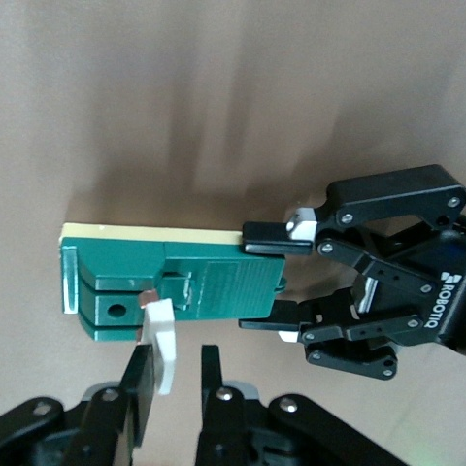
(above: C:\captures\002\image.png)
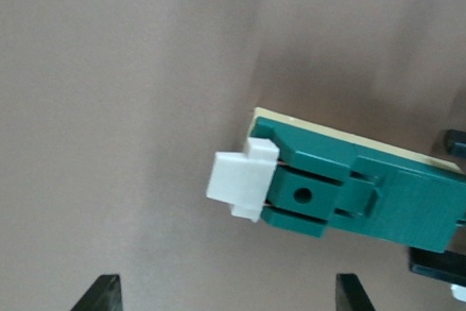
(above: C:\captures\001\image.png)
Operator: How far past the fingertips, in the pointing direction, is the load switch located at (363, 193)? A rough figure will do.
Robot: 4 centimetres
